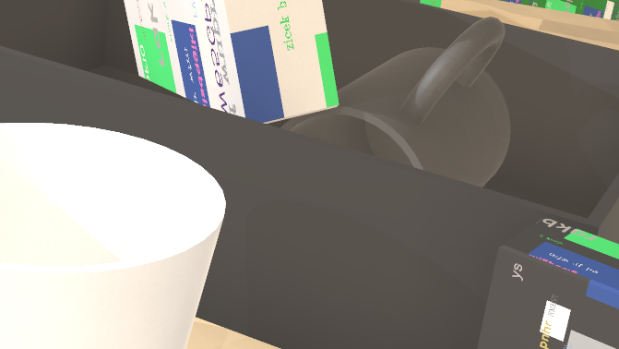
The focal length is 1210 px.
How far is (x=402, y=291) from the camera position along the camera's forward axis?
38.0 cm

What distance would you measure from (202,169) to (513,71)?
267 mm

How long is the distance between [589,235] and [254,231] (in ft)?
0.367

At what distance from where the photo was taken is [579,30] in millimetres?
859

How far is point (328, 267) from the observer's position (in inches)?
15.32

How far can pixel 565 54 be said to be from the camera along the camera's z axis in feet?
1.759

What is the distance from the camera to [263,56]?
41.4 centimetres

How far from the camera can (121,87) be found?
0.403 meters

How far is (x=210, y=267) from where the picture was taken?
40.9 cm

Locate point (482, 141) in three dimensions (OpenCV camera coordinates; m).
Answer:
(0.068, -0.013, 0.478)

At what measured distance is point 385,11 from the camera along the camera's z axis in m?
0.566

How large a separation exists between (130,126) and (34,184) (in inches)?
3.10

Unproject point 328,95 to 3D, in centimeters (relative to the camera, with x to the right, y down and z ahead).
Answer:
(0.7, -2.8, 42.4)

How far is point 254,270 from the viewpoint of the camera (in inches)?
15.83

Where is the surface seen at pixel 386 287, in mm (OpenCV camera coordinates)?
(24, 36, 382)
